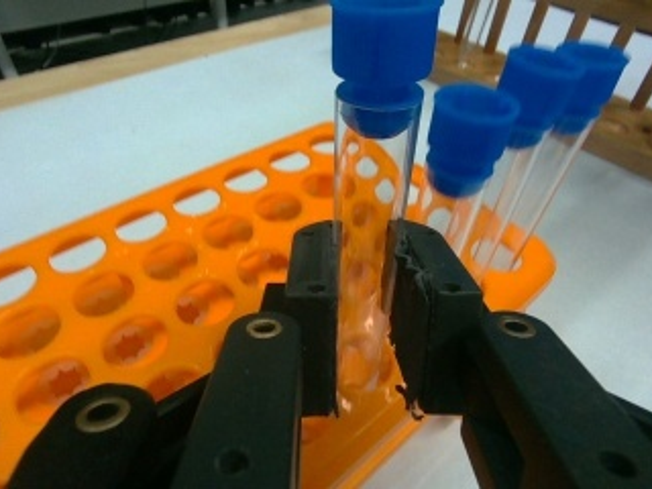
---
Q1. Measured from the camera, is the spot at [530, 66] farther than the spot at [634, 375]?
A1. No

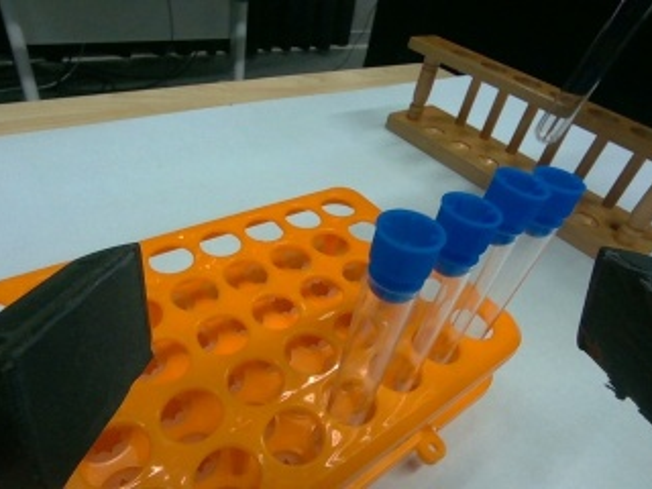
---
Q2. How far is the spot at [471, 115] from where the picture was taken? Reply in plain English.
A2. The estimated depth of the spot at [471, 115] from the camera is 19.6 inches.

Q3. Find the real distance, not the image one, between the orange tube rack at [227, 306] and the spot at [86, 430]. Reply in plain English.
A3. Straight-line distance, the orange tube rack at [227, 306] to the spot at [86, 430]: 3.9 inches.

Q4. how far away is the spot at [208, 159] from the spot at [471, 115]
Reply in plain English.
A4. The real-world distance between the spot at [471, 115] and the spot at [208, 159] is approximately 12.3 inches.

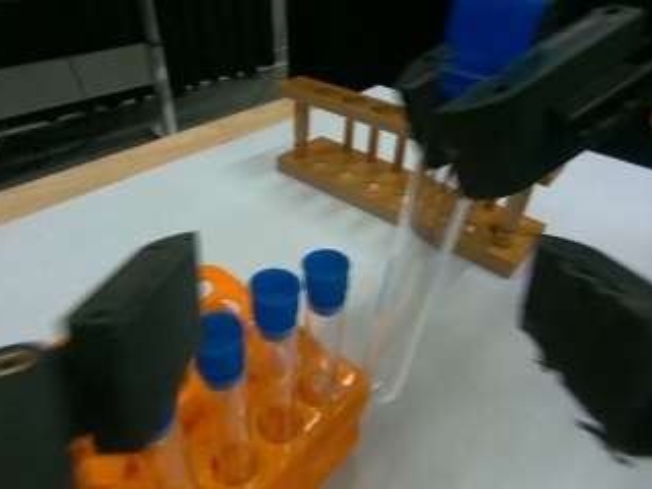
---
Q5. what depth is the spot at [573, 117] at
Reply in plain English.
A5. The spot at [573, 117] is at a depth of 3.3 inches.

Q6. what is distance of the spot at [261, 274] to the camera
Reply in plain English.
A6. The spot at [261, 274] sits 5.5 inches from the camera.

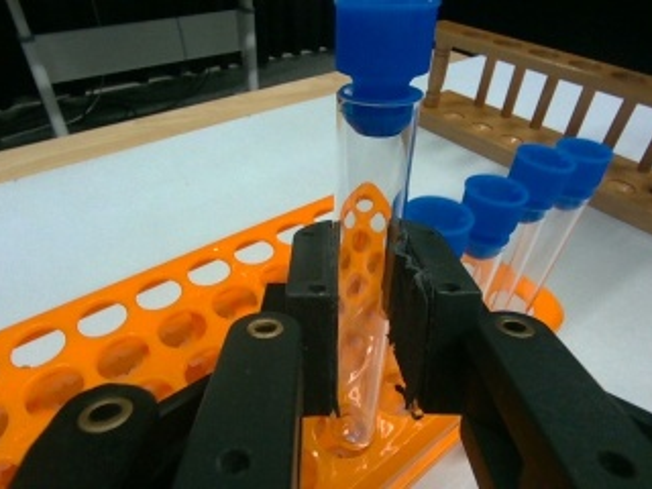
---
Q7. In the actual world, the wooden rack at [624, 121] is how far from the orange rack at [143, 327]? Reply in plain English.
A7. From the wooden rack at [624, 121] to the orange rack at [143, 327] it is 14.3 inches.

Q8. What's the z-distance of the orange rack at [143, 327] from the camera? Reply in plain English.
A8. The distance from the camera to the orange rack at [143, 327] is 6.5 inches.

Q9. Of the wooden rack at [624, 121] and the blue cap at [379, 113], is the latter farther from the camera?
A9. No

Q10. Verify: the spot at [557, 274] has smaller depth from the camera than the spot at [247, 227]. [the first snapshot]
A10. No

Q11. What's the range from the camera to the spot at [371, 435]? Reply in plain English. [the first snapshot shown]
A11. The z-distance from the camera to the spot at [371, 435] is 4.1 inches.

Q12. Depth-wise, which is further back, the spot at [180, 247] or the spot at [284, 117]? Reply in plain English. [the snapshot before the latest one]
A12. Of the spot at [180, 247] and the spot at [284, 117], the more distant from the viewpoint is the spot at [284, 117].

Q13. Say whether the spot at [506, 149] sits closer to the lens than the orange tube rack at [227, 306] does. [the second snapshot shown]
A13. No

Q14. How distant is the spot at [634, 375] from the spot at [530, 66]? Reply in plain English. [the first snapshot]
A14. The actual distance between the spot at [530, 66] and the spot at [634, 375] is close to 6.0 inches.

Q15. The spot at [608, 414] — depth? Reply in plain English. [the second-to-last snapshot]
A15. Along the camera's viewing axis, the spot at [608, 414] is 2.7 inches out.

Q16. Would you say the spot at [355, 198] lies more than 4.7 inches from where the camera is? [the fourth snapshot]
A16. No

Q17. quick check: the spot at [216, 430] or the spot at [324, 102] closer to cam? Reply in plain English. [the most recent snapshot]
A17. Weighing the spot at [216, 430] against the spot at [324, 102] for camera distance, the nearer is the spot at [216, 430].

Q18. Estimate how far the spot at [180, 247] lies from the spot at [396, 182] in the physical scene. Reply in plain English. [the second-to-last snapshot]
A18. The real-world distance between the spot at [396, 182] and the spot at [180, 247] is approximately 13.0 inches.

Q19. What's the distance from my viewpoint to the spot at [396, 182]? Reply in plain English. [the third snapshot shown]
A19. Relative to the camera, the spot at [396, 182] sits at a depth of 15.7 inches.

